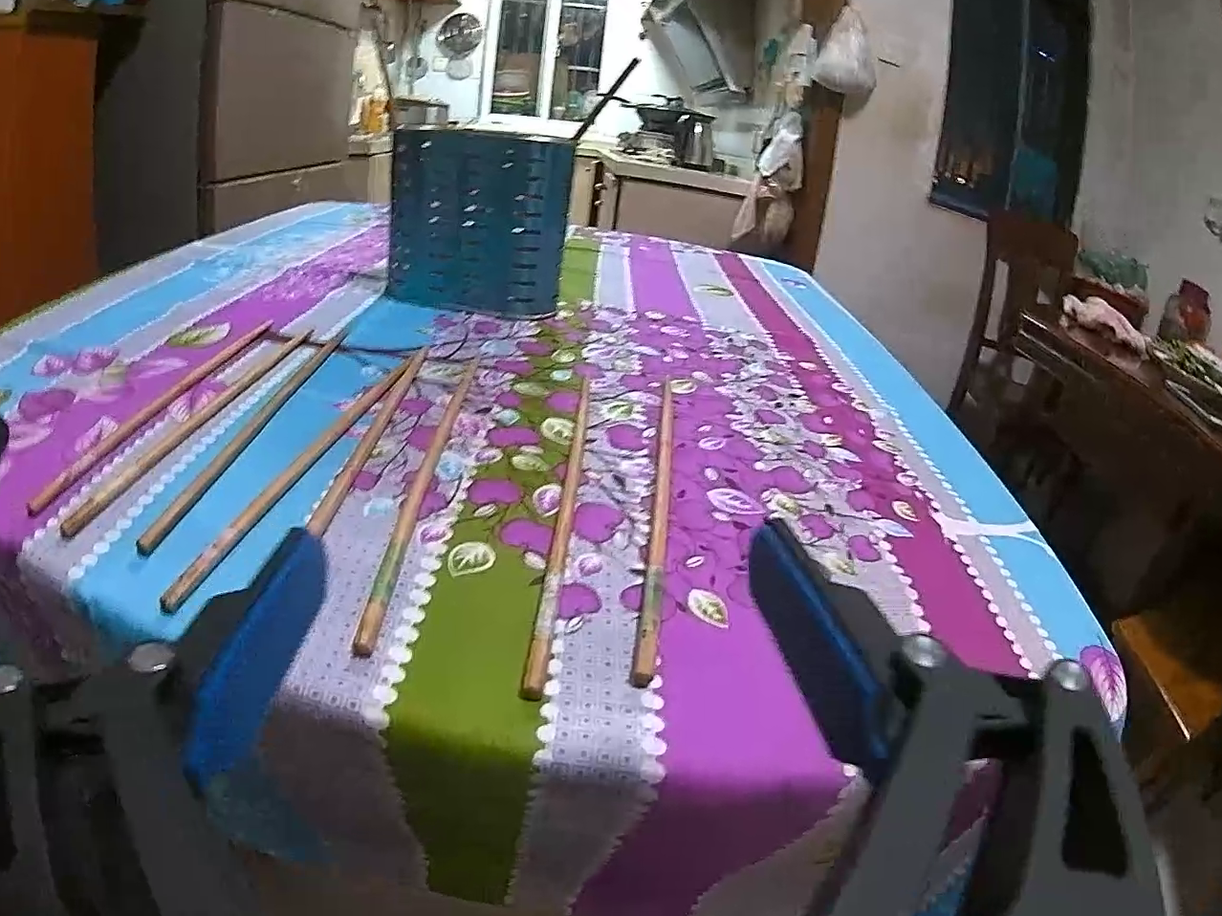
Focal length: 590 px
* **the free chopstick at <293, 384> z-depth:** 12.5 in.
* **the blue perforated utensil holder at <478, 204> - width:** 5.5 in.
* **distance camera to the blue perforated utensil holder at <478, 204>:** 16.8 in.
